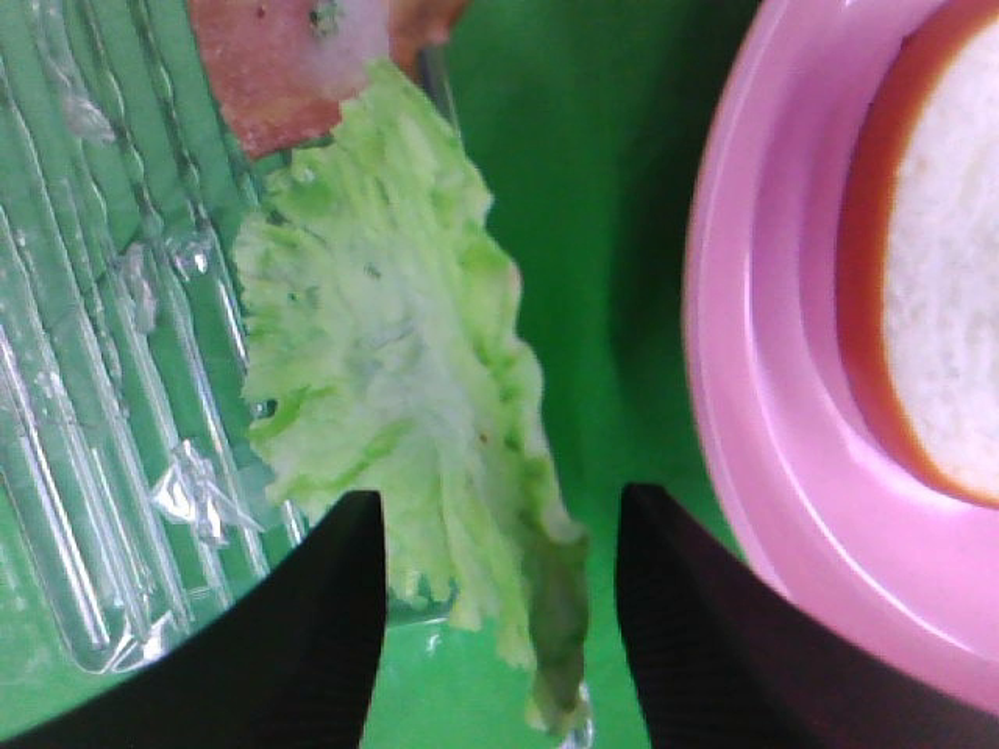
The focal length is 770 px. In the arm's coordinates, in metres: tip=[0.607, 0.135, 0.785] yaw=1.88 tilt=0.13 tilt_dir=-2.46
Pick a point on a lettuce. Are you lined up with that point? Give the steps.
Lettuce: pixel (397, 373)
Where the gripper would land: (502, 428)
Error right in the image ≈ -0.022 m
Error up in the image ≈ 0.014 m
Image right, in the arm's axes = (cos(yaw), sin(yaw)) = (cos(1.88), sin(1.88)) = (-0.304, 0.953)
Image up, in the arm's axes = (-sin(yaw), cos(yaw)) = (-0.953, -0.304)
Move = error right × image right + error up × image up = -0.022 × (-0.304, 0.953) + 0.014 × (-0.953, -0.304) = (-0.007, -0.025) m
Goal = tip + move = (0.607, 0.135) + (-0.007, -0.025) = (0.600, 0.110) m
Distance to move = √((-0.007)² + (-0.025)²) = 0.026 m
Lined up (within 0.02 m)? 0.026 ≥ 0.02, so no
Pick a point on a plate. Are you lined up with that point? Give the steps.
Plate: pixel (879, 554)
Where the gripper would land: (502, 428)
Error right in the image ≈ 0.079 m
Error up in the image ≈ -0.020 m
Image right, in the arm's axes = (cos(yaw), sin(yaw)) = (cos(1.88), sin(1.88)) = (-0.304, 0.953)
Image up, in the arm's axes = (-sin(yaw), cos(yaw)) = (-0.953, -0.304)
Move = error right × image right + error up × image up = 0.079 × (-0.304, 0.953) + (-0.020) × (-0.953, -0.304) = (-0.005, 0.081) m
Goal = tip + move = (0.607, 0.135) + (-0.005, 0.081) = (0.602, 0.216) m
Distance to move = √((-0.005)² + 0.081²) = 0.081 m
Lined up (within 0.02 m)? 0.081 ≥ 0.02, so no
